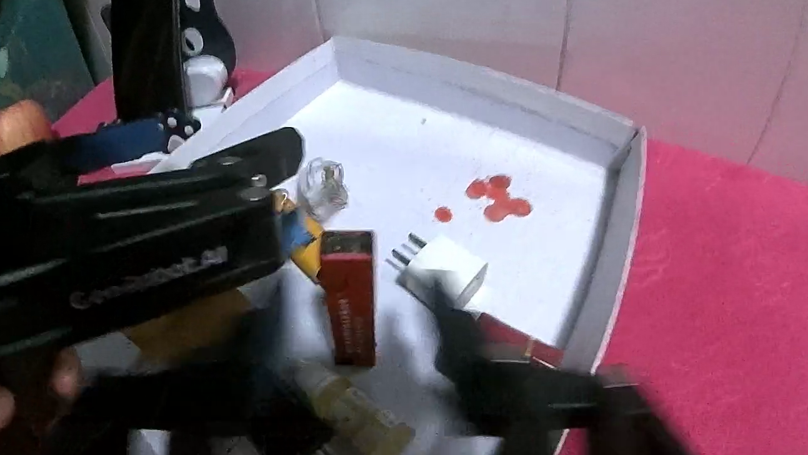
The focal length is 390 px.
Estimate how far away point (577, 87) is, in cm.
24.3
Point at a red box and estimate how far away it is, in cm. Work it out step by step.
Pixel: (350, 298)
Opposite edges: (324, 299), (375, 299)
Size in pixels = 375 - 324 = 51 px
Physical size ~ 1.7 cm
Depth = focal length * physical size / size in pixels = 390 * 1.7 / 51 = 13.0 cm
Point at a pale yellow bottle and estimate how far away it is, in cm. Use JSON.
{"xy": [355, 412], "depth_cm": 13.1}
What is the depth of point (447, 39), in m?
0.268
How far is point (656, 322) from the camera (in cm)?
14.3
